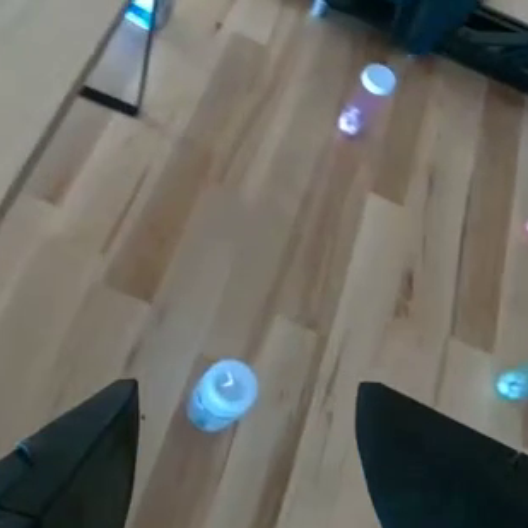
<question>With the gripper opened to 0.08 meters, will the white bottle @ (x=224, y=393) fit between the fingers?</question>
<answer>Yes.</answer>
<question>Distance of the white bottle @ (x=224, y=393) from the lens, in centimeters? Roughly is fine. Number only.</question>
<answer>32</answer>
